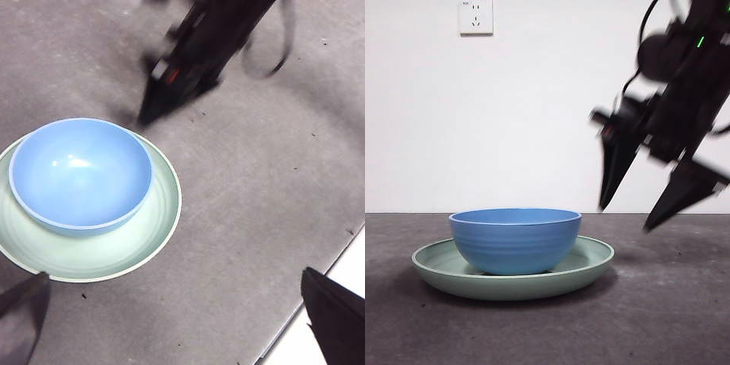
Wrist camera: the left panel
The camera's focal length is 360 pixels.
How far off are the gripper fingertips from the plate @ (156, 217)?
25.6 cm

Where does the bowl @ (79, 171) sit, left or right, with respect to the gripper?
Left

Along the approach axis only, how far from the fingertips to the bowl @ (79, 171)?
27.6 cm

